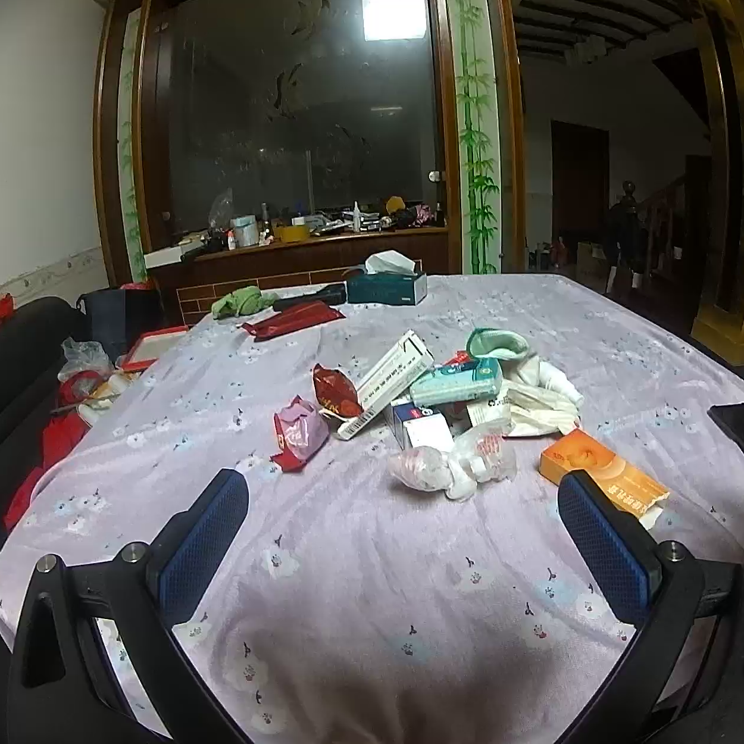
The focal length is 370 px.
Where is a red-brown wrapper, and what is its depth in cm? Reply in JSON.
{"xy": [335, 390], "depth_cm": 31.5}
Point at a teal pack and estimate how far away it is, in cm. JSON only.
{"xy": [455, 384], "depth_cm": 30.1}
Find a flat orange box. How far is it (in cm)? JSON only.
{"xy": [600, 467], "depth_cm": 24.1}
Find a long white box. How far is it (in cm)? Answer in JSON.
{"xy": [392, 381], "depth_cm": 32.4}
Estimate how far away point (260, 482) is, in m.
0.281
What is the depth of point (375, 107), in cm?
113.7
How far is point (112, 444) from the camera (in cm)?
31.7
